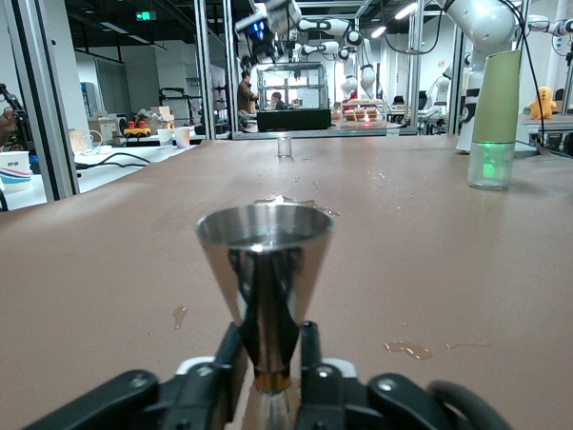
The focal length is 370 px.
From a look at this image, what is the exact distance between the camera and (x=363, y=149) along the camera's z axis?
1.284 m

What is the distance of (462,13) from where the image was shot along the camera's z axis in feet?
3.268

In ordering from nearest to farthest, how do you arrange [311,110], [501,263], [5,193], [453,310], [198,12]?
[453,310], [501,263], [5,193], [198,12], [311,110]

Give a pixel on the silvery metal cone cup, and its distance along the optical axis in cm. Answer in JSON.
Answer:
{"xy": [265, 255], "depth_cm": 11.1}

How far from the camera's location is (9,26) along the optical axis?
549 millimetres

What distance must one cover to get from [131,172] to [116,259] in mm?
710

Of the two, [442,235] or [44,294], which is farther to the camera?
[442,235]

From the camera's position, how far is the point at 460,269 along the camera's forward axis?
1.155 feet

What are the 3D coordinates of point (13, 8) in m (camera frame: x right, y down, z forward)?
(-0.393, -0.299, 0.542)

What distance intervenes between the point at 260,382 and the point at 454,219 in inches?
17.49

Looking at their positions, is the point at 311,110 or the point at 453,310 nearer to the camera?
the point at 453,310

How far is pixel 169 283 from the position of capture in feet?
1.138

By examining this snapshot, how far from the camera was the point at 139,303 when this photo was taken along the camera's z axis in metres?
0.314

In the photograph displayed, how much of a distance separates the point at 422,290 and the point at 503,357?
93 mm

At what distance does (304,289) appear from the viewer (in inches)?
4.80

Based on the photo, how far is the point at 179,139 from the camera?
5.432 ft

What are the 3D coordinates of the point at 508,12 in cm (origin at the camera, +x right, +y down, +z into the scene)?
(57.8, -52.6, 93.8)

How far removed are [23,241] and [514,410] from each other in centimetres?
54.6
